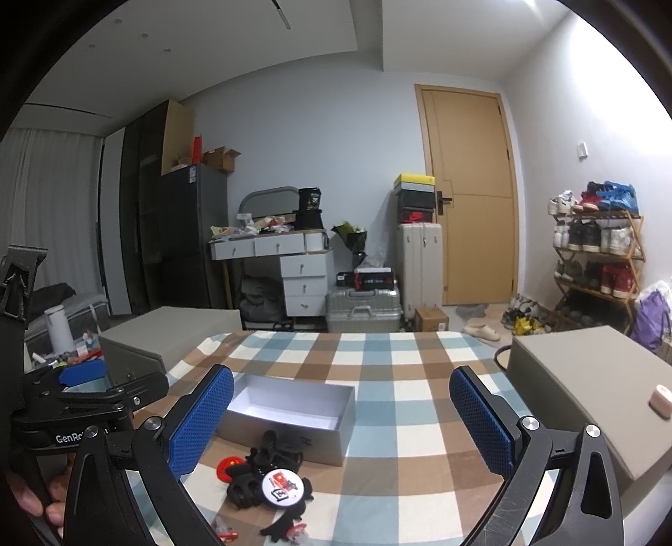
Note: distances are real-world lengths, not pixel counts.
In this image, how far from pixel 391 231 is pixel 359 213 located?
0.321m

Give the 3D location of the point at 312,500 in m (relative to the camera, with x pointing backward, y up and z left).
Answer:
(-0.214, -0.227, 0.034)

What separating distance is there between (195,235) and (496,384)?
218.6cm

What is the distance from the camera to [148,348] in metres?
0.495

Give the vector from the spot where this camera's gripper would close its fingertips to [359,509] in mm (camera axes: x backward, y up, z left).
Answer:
(-72, -192, -16)

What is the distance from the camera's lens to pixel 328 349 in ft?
2.004

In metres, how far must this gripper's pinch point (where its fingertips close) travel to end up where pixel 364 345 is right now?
0.500

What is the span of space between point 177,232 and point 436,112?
2.562 meters

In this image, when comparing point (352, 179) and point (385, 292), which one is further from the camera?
point (352, 179)

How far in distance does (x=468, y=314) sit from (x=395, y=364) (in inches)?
68.10

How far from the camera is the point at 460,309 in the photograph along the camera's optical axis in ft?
7.015

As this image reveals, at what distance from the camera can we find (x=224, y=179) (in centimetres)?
217.2

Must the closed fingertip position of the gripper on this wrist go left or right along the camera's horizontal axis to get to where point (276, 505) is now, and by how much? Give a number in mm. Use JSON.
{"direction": "left", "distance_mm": 68}

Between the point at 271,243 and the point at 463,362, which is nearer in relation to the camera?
the point at 463,362

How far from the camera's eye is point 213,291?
80.06 inches

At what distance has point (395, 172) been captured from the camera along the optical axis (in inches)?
80.33

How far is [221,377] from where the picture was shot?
0.096 m

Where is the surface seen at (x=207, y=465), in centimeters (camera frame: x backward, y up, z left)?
(-24.8, -22.8, 17.8)

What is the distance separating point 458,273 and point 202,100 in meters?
3.329

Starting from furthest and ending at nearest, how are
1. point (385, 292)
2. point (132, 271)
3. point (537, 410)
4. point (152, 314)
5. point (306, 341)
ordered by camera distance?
point (132, 271), point (385, 292), point (152, 314), point (306, 341), point (537, 410)

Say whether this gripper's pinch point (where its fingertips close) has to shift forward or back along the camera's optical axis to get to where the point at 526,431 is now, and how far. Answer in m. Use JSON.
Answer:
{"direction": "back", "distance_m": 0.071}

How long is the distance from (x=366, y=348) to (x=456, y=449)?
351 mm

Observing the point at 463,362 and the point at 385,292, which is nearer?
the point at 463,362

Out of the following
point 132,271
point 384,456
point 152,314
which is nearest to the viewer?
point 384,456

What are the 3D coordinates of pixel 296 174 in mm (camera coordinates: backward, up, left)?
(-2132, 1058, 418)

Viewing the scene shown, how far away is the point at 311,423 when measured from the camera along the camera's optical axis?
1.146 ft

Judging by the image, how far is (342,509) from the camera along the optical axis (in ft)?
0.662
